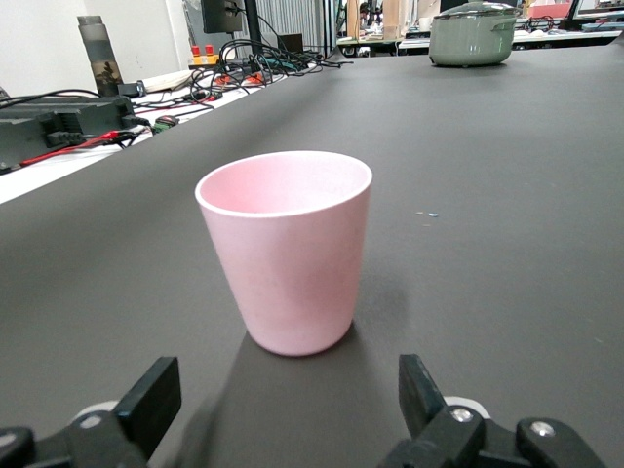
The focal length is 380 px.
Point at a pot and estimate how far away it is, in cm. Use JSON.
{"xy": [471, 33], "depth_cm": 106.6}
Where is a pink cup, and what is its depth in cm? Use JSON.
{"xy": [285, 214], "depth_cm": 13.2}
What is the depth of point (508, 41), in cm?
109.1
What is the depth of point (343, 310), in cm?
17.5
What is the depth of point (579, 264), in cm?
23.1
